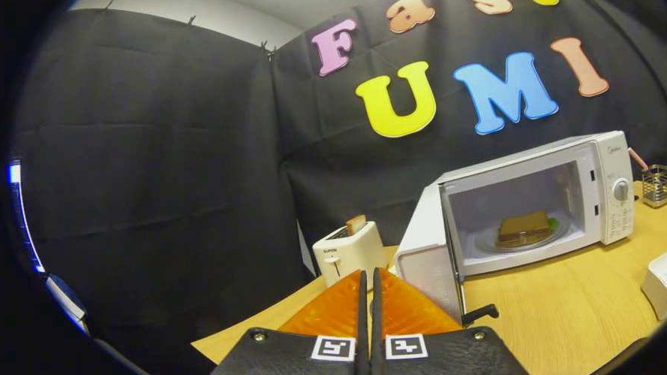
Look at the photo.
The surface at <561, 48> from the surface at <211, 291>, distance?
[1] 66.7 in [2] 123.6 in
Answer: 1
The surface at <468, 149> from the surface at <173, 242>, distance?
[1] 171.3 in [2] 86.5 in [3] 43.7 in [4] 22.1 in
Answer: 3
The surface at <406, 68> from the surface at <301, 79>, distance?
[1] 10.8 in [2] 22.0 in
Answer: 2
